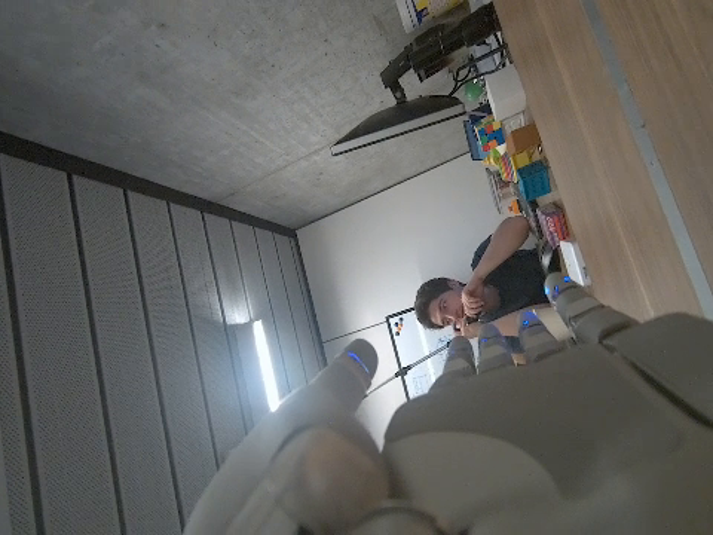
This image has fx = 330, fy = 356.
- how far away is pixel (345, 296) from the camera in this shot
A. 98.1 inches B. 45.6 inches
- A
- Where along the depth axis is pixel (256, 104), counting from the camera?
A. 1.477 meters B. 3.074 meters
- A
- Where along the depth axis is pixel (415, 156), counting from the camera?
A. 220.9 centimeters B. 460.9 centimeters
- A
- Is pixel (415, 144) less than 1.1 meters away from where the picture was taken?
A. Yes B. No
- B
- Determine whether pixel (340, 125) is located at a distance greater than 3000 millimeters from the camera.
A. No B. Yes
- A
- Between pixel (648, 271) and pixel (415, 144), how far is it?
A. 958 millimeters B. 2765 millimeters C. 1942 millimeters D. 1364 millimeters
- C
